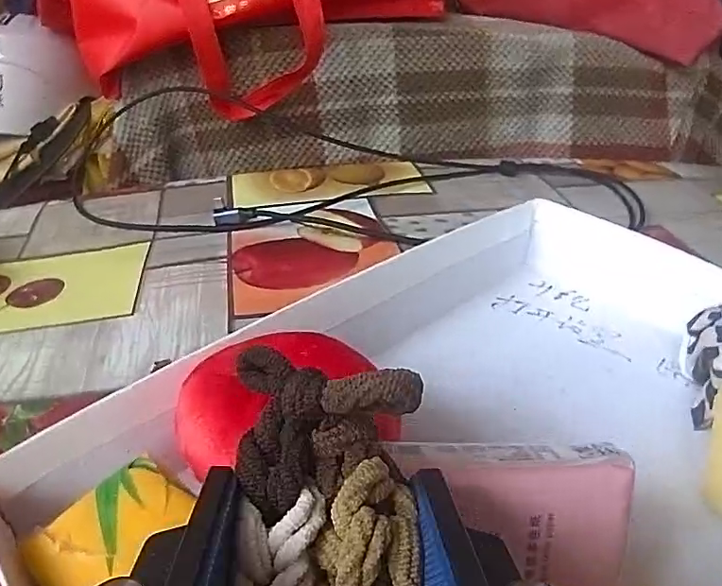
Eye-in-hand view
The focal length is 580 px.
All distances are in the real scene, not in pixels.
Let me check the distance from the spot at <619, 394> to the spot at <390, 86>.
434 mm
Let me check the distance from the spot at <355, 153> to the spot at <550, 538>.
517 mm
Let me check the distance from the spot at <115, 416> to the spot at <279, 580>.
97 mm
In this picture, how far from the camera is the spot at <115, 416>?
166 mm
